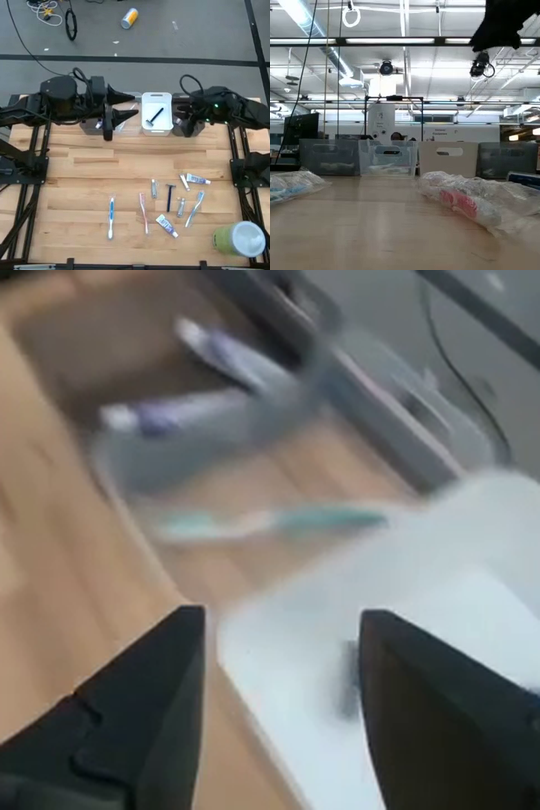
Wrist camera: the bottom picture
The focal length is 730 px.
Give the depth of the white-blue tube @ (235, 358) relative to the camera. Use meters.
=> 0.532 meters
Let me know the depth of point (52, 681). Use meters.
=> 0.411 meters
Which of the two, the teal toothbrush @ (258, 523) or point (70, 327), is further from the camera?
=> Point (70, 327)
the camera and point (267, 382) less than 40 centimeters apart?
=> No
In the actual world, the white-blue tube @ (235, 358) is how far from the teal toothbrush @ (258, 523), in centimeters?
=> 13.9 centimeters
